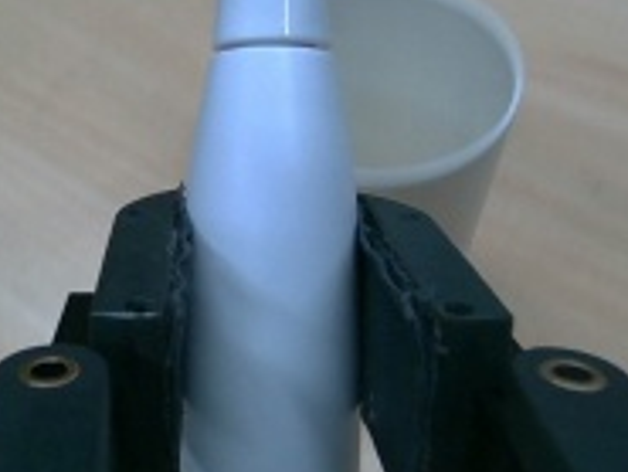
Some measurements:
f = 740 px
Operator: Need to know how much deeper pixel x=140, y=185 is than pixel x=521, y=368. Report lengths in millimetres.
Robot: 227 millimetres
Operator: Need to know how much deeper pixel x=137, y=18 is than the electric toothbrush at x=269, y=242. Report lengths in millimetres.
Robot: 274 millimetres
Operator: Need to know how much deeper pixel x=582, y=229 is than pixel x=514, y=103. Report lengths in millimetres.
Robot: 102 millimetres
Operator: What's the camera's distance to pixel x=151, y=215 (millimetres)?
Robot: 94 millimetres
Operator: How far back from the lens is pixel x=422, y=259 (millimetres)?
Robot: 87 millimetres
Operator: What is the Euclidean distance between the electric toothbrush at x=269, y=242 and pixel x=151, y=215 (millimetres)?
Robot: 16 millimetres
